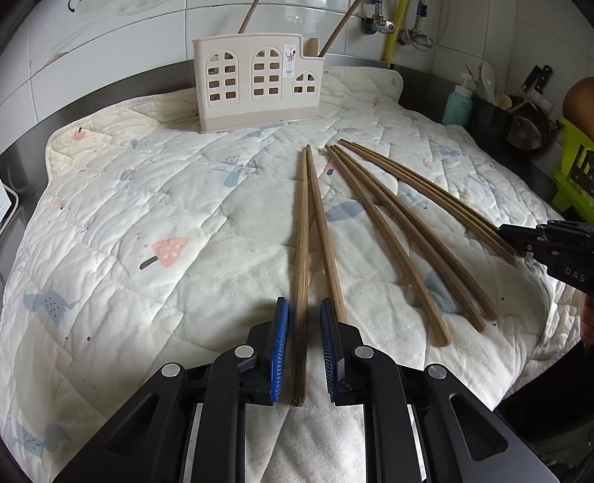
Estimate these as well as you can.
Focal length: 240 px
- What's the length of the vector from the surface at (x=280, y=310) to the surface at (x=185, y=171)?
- I'd say 18.8 cm.
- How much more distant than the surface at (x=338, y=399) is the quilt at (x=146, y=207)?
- Roughly 11.9 cm.
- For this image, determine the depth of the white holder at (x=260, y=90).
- Depth: 28.7 cm.
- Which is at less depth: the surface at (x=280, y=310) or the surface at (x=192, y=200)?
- That would be the surface at (x=280, y=310).
